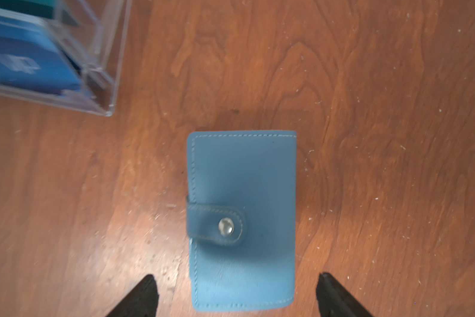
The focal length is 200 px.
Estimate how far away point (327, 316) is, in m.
0.086
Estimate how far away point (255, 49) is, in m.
0.151
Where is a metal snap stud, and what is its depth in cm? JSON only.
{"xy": [225, 223], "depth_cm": 11.5}
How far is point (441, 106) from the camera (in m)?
0.159
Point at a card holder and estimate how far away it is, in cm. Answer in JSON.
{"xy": [241, 165], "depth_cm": 12.1}
